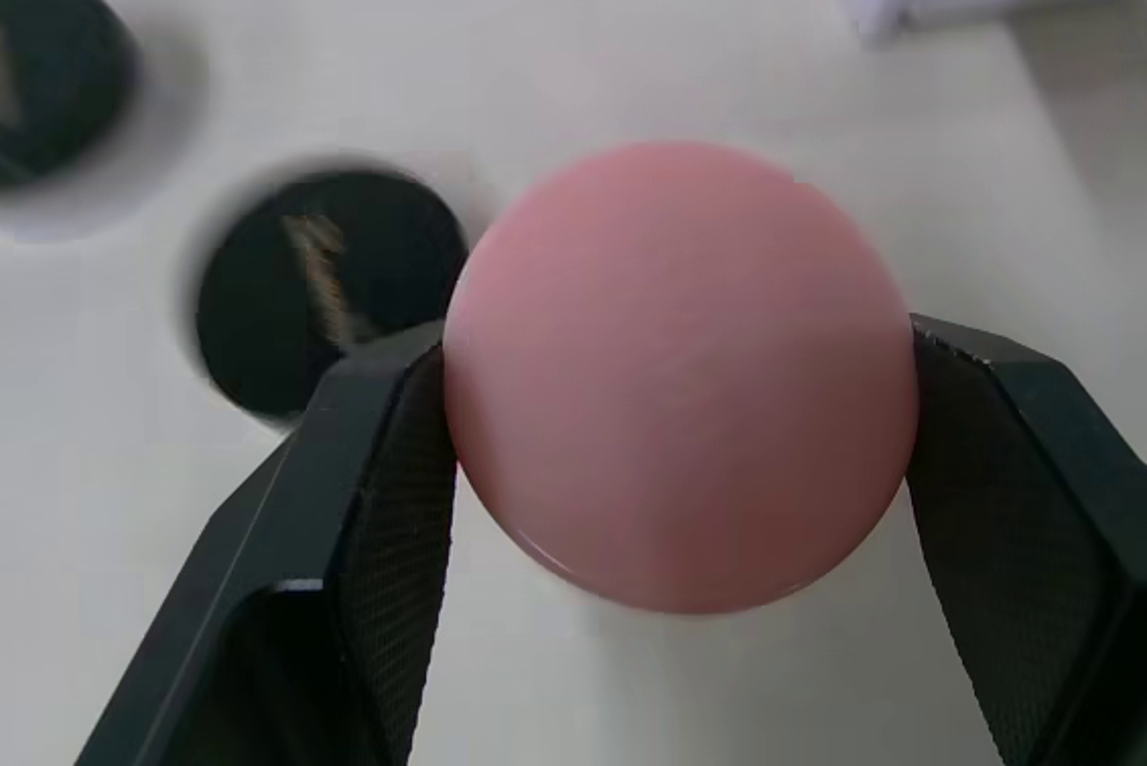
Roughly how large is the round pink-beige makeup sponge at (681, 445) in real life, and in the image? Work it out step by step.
Actual size ≈ 4.8 cm
Edge pixels: (681, 145), (681, 612)
Size in the image = 612 − 145 = 467 px
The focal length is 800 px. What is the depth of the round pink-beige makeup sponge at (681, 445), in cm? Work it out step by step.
Distance = focal length × actual size ÷ size in the image = 800 × 4.8 ÷ 467 = 8.2 cm
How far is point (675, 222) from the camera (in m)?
0.086
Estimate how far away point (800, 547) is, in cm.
7.8
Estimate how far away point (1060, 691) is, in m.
0.062
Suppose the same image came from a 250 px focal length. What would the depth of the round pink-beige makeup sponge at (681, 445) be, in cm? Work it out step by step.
Distance = focal length × actual size ÷ size in the image = 250 × 4.8 ÷ 467 = 2.6 cm
